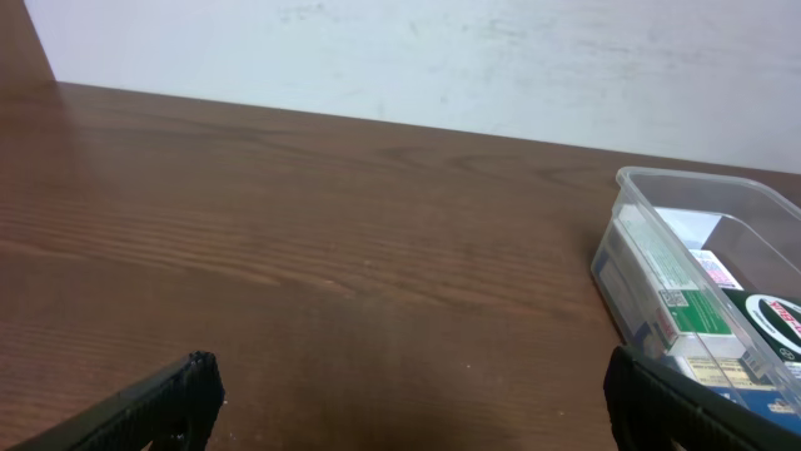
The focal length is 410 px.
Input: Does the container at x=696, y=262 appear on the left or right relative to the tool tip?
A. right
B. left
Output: A. right
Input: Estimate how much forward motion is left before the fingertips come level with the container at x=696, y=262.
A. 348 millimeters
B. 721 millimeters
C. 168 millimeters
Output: C. 168 millimeters
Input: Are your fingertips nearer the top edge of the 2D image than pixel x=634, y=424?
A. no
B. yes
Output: B. yes
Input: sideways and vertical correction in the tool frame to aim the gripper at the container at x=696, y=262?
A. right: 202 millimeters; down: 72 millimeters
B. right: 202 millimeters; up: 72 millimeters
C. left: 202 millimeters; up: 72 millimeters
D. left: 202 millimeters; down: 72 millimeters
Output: A. right: 202 millimeters; down: 72 millimeters
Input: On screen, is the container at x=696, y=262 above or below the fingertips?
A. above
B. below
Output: A. above
